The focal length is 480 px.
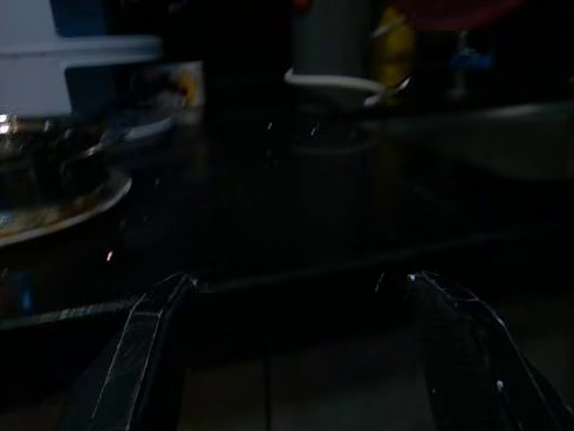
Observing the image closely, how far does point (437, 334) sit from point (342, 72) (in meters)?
0.641

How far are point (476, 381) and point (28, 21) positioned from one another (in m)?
0.528

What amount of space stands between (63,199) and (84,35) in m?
0.260

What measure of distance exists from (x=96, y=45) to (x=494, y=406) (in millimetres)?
523

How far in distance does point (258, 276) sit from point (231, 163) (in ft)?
0.788

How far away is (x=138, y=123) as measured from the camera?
56.8cm

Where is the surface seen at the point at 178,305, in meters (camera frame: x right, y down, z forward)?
(-0.020, 0.017, 0.088)

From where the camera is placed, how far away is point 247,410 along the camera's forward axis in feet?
0.948

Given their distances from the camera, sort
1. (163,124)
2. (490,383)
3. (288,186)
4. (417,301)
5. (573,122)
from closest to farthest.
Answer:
(490,383), (417,301), (288,186), (163,124), (573,122)

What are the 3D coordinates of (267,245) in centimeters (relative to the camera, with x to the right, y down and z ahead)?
(-1.1, 1.7, 26.8)

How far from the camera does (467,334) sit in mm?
81

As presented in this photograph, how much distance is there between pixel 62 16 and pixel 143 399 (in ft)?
1.659

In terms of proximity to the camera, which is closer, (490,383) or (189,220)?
(490,383)

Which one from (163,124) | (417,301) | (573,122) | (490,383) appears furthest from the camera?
(573,122)

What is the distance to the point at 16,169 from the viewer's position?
0.940 ft

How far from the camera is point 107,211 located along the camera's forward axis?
0.332 metres

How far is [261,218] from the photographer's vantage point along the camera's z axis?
0.311 metres

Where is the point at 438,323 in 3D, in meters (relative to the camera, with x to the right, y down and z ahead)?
(0.030, 0.021, 0.094)

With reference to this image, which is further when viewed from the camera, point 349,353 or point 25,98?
point 25,98

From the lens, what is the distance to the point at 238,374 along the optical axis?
27.8 cm

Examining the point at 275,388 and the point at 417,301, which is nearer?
the point at 417,301

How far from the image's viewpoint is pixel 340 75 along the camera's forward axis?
0.693 metres

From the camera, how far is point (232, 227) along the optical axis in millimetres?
297
